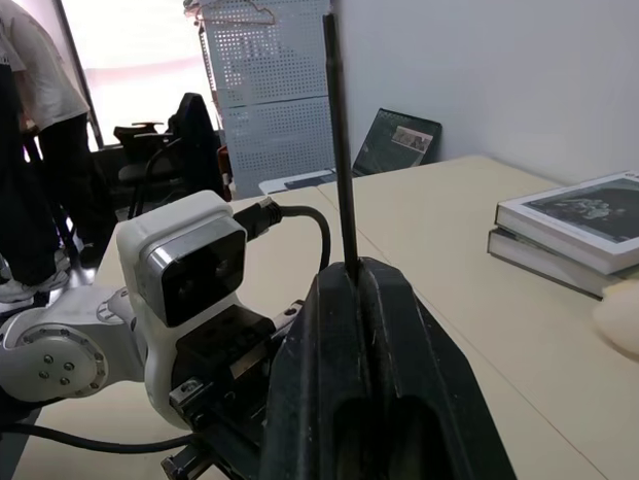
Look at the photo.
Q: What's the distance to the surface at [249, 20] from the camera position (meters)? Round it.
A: 1.33 m.
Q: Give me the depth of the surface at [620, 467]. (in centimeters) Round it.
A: 27 cm.
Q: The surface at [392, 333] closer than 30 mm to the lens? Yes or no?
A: No.
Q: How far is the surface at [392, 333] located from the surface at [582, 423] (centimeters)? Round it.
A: 32 cm.
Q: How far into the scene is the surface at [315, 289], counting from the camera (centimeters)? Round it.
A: 8 cm.
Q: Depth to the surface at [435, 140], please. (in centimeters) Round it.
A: 102 cm.
